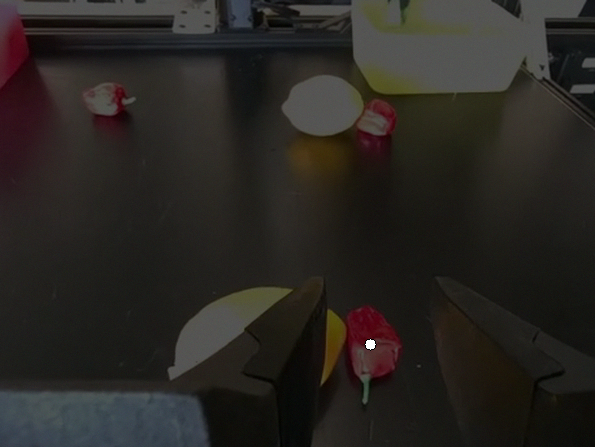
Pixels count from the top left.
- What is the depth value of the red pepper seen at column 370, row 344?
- 0.212 meters
